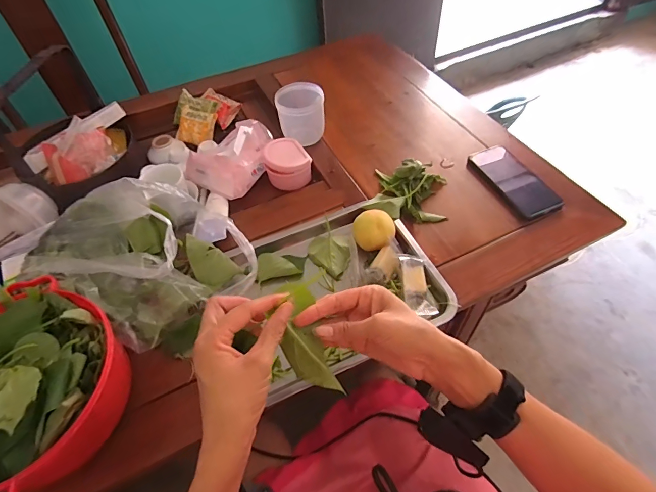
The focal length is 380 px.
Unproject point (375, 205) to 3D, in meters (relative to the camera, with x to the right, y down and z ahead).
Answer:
(0.076, -0.064, 0.604)

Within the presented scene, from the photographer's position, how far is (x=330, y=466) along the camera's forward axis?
60.9cm

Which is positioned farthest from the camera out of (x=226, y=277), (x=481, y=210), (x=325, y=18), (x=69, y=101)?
(x=325, y=18)

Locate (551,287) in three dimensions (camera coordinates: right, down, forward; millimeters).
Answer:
(790, 147, 1336)

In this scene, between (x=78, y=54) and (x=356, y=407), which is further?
(x=78, y=54)

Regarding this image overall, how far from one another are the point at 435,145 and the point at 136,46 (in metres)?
1.246

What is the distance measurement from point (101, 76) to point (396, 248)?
120.7 cm

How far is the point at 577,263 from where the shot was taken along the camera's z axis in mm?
1375

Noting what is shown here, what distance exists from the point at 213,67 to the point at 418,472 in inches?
60.85

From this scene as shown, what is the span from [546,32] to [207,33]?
1.898 m

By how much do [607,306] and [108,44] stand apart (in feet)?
6.021

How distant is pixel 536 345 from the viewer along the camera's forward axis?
116.5 cm

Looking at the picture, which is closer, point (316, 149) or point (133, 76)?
point (316, 149)

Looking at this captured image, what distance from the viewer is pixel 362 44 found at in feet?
3.162

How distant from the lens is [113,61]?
1.233 m

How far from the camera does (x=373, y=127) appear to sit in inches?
30.97

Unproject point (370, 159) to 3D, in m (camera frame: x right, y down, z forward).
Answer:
(0.083, -0.165, 0.728)

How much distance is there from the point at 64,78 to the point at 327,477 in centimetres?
134.3

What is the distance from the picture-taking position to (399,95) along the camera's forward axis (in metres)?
0.842

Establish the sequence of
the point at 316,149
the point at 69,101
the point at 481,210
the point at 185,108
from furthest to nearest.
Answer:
the point at 69,101 > the point at 185,108 > the point at 316,149 > the point at 481,210

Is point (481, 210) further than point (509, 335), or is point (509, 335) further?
point (509, 335)

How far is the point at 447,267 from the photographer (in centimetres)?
56.2

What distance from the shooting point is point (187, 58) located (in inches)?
58.83
